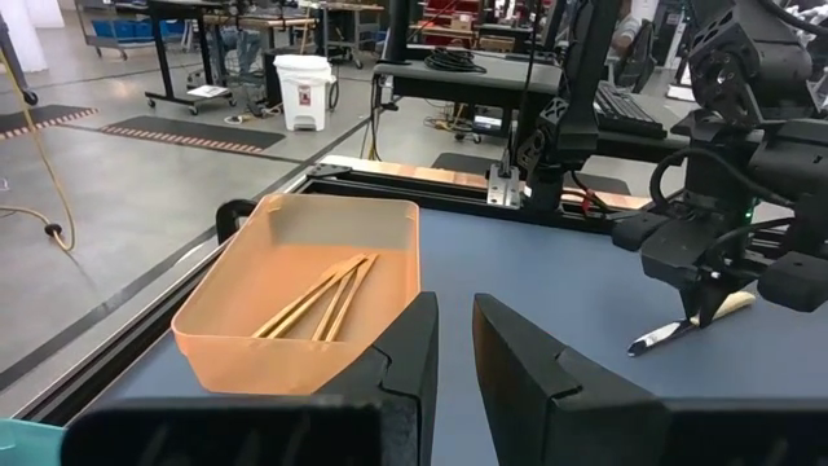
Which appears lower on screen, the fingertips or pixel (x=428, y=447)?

Pixel (x=428, y=447).

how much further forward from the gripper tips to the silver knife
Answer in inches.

Approximately 11.3 inches.

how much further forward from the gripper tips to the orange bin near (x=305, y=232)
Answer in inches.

Approximately 15.7 inches.

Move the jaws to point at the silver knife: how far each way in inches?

10.9 inches right, then 7.2 inches down.

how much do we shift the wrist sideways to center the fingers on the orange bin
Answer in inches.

6.0 inches left.

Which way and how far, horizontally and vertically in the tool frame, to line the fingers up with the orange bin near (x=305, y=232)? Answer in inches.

6.0 inches left, then 4.7 inches down.

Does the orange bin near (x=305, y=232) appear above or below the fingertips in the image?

Above.

